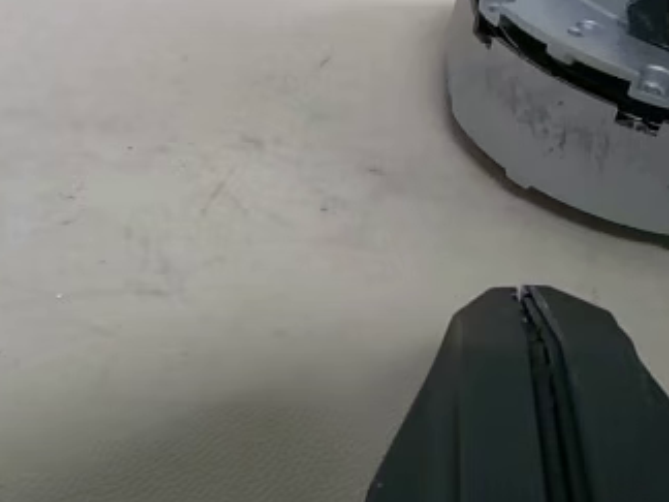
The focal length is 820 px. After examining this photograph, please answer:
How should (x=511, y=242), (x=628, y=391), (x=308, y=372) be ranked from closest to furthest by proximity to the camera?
(x=628, y=391), (x=308, y=372), (x=511, y=242)

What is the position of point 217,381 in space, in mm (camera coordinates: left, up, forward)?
(16, -18, 119)

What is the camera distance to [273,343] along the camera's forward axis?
0.124m

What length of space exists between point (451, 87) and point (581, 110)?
3.7 centimetres

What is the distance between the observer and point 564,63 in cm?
13.7

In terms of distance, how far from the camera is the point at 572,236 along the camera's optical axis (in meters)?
0.148

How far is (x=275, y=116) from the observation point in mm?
167

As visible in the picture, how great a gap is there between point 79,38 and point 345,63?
2.24 inches

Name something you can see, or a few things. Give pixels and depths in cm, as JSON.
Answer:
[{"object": "housing", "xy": [620, 151], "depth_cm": 13.7}]

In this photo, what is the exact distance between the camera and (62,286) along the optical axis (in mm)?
131

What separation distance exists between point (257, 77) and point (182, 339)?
0.240 feet

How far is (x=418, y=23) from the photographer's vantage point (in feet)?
0.654

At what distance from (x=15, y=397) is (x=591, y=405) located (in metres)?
0.080

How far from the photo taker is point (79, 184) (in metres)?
0.148

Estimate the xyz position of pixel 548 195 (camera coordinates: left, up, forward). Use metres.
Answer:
(-0.042, 0.011, 0.156)

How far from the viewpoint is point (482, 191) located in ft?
0.509

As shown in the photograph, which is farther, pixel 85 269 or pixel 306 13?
pixel 306 13

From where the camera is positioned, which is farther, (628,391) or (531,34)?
(531,34)
